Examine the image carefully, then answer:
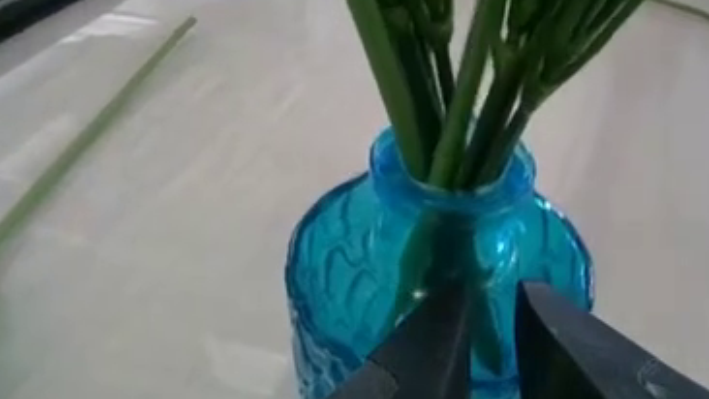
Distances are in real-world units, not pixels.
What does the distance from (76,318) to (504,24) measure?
0.202 meters

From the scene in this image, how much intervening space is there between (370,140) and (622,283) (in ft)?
0.467

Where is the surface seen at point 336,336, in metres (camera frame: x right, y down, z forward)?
(-0.003, 0.024, 0.112)

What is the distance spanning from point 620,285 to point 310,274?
172 mm

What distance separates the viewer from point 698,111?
33.6cm

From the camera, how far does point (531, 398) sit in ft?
0.294

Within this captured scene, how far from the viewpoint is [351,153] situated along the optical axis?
31.4 cm

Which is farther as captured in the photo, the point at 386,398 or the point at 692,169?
the point at 692,169

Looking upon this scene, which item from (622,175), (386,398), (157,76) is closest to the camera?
(386,398)

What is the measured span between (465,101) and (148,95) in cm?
28.9

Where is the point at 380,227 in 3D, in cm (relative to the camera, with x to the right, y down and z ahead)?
(0.5, 0.5, 11.1)

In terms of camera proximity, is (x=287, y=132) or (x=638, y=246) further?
(x=287, y=132)

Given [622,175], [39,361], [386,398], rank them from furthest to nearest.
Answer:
1. [622,175]
2. [39,361]
3. [386,398]

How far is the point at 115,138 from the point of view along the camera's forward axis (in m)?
0.320

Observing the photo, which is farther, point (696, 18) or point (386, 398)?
point (696, 18)

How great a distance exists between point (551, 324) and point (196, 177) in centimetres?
23.9

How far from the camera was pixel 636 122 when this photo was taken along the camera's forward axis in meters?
0.330

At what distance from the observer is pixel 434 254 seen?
0.104 meters

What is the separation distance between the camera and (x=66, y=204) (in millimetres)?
282

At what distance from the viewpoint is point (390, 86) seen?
0.312 ft

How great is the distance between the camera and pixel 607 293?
0.241 m

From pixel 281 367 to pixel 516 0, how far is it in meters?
0.167

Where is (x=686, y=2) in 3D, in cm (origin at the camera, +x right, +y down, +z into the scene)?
(24.4, -14.5, 43.4)
